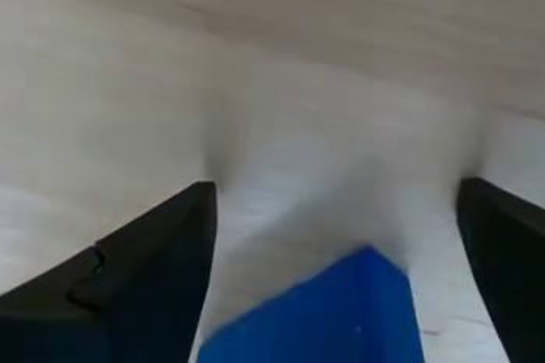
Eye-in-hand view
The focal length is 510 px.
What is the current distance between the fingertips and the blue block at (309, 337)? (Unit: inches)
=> 1.1 inches
